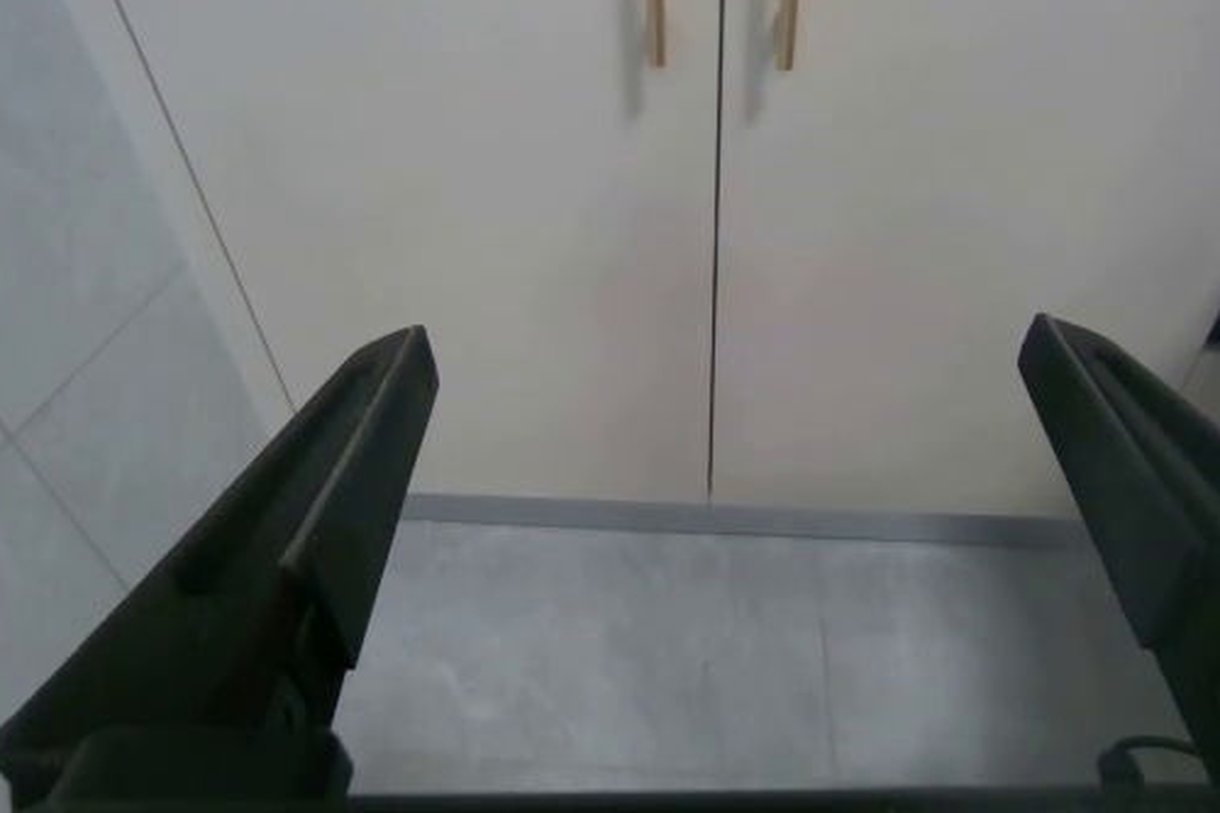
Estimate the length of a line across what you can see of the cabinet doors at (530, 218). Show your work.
Actual size ≈ 40.3 cm
Endpoints: (213, 218), (713, 218)
Size in the image = 713 - 213 = 500 px
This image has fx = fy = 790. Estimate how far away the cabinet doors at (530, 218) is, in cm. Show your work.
Depth = focal length · actual size / size in the image = 790 · 40.3 / 500 = 63.7 cm
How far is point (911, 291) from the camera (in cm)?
64.6
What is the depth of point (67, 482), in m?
0.556
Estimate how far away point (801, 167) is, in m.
0.578
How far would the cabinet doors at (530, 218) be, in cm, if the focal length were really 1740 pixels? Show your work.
Depth = focal length · actual size / size in the image = 1740 · 40.3 / 500 = 140.2 cm
